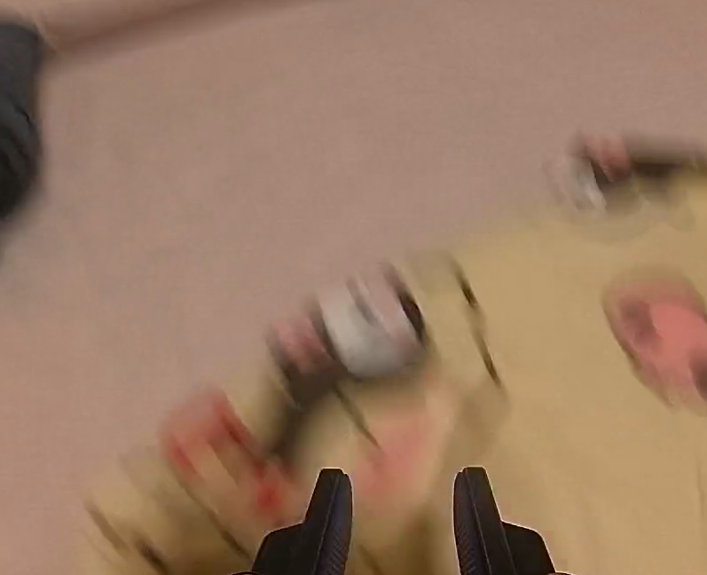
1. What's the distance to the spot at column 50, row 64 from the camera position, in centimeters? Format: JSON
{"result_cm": 35.1}
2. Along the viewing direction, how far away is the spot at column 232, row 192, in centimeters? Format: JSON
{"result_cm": 24.0}
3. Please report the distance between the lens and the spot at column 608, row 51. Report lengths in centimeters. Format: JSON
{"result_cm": 30.4}
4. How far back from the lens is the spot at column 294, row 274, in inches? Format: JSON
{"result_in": 8.1}
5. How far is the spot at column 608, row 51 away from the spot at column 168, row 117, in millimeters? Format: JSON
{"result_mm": 273}
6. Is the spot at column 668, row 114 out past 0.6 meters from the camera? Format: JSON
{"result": false}
